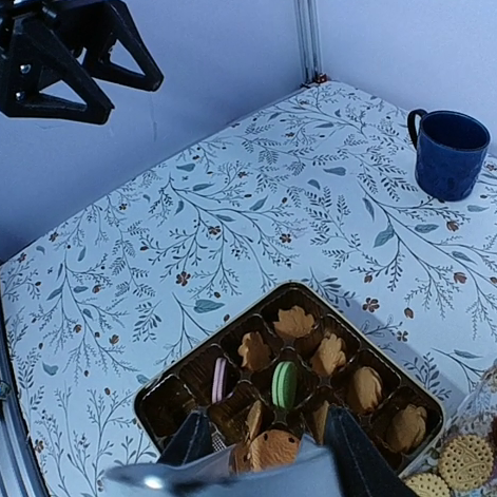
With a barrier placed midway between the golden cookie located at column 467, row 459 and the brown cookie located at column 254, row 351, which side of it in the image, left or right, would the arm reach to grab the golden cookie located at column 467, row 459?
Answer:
right
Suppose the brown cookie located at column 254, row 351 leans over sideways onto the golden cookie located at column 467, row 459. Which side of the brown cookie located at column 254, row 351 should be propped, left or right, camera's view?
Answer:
right
